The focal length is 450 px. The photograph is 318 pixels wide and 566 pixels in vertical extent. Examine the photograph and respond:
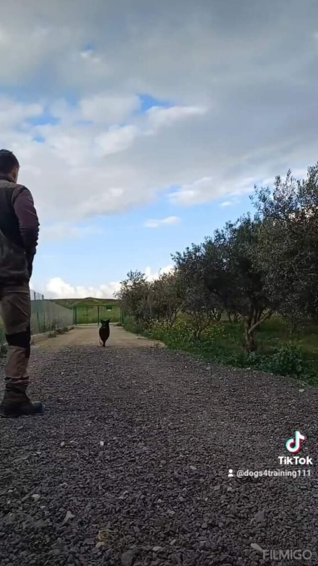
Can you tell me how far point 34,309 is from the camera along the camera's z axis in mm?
18699

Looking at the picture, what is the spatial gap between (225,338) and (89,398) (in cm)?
1117

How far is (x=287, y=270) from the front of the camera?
26.3 ft

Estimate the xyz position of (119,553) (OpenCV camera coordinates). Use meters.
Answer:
(-0.16, 1.07, 1.80)

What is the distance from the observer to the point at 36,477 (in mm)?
2499

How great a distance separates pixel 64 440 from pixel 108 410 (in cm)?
103

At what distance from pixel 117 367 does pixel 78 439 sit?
4.50 metres

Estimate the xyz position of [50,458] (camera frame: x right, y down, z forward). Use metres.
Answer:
(-0.67, 1.08, 2.80)

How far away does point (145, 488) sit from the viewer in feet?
7.85

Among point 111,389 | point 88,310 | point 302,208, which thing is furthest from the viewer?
point 88,310

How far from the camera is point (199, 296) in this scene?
1277cm

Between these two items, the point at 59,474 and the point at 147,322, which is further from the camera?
the point at 147,322

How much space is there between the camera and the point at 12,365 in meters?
3.86

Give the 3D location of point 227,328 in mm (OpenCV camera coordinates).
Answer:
(2883, 1909, 19078)

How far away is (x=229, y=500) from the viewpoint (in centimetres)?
229

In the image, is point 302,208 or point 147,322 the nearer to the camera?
point 302,208

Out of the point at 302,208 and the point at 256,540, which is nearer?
the point at 256,540

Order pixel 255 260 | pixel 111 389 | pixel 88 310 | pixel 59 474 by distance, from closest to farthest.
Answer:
1. pixel 59 474
2. pixel 111 389
3. pixel 255 260
4. pixel 88 310

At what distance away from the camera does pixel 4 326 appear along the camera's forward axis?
3.92 metres

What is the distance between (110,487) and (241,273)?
9.58 metres

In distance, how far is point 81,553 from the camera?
5.88 ft

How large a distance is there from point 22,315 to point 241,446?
207cm

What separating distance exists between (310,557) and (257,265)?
8.36 m
